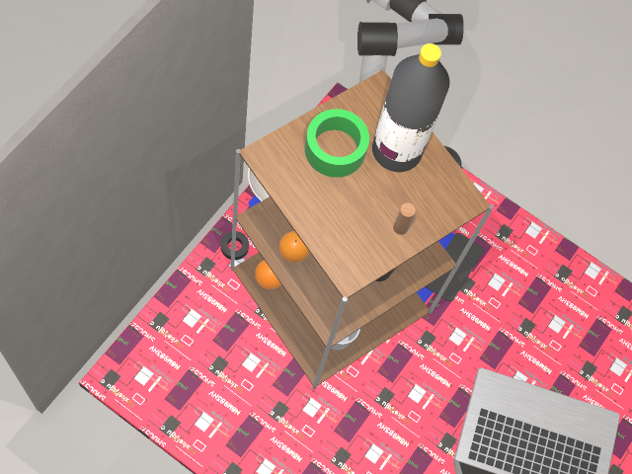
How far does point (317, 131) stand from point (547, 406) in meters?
0.857

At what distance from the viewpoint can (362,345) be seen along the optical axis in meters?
2.328

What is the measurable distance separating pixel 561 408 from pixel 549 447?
0.091 meters

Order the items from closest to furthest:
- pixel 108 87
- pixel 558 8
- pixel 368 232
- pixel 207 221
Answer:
pixel 368 232 < pixel 108 87 < pixel 207 221 < pixel 558 8

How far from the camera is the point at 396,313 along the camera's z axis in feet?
7.749

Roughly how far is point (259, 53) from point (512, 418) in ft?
5.863

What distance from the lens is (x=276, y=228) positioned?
6.919 feet

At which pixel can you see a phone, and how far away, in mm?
(462, 272), 2411 mm

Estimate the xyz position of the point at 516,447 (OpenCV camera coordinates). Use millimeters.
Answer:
(417, 438, 2268)

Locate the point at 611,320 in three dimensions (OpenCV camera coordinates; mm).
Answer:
(652, 184, 2408)

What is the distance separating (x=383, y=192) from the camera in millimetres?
1848

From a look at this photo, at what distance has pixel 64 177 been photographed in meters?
2.235

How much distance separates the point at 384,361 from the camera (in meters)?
2.326

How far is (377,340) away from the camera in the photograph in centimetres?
233.5

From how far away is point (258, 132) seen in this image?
139.23 inches

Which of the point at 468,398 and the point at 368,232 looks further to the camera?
the point at 468,398

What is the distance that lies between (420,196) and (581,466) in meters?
0.779

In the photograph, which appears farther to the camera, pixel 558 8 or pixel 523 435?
pixel 558 8
